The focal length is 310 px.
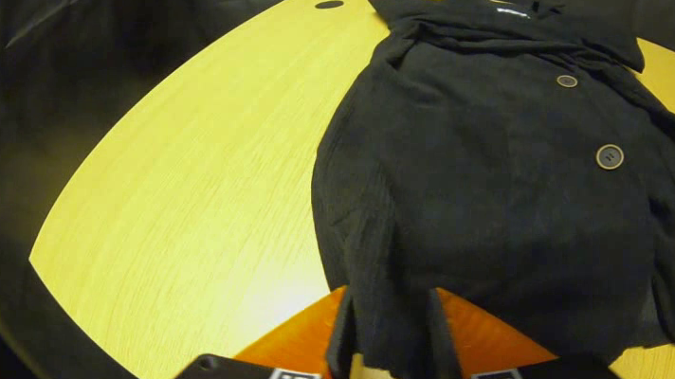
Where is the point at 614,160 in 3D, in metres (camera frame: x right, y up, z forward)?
(0.197, 0.020, 0.147)

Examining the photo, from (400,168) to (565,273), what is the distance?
0.120 metres

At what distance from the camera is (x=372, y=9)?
15.97 inches

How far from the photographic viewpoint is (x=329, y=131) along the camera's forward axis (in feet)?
0.698

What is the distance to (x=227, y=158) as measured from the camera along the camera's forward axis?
0.225m

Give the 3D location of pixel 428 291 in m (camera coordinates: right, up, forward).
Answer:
(0.042, -0.057, 0.135)

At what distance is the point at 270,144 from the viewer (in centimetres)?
22.8

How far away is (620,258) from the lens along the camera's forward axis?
0.355 feet

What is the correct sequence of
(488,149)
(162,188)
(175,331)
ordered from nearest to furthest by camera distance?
1. (175,331)
2. (488,149)
3. (162,188)

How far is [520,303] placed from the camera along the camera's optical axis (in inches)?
4.68

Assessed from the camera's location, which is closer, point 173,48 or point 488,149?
point 488,149

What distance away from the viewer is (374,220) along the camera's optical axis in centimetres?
15.6

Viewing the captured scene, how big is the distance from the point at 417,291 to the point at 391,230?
0.038 metres

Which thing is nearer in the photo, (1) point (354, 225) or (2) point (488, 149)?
(1) point (354, 225)

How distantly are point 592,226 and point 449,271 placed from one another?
0.092 meters

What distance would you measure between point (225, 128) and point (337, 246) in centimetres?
16.6

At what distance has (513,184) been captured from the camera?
0.160 m

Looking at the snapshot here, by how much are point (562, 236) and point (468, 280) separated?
0.061 meters

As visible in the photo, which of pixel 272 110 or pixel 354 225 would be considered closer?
pixel 354 225

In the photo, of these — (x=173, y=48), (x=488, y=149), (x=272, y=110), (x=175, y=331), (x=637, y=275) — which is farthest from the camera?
(x=173, y=48)

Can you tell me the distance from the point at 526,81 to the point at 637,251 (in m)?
0.196

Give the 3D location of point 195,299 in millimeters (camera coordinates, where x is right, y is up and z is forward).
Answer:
(-88, -75, 156)

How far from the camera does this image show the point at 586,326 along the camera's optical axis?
97mm
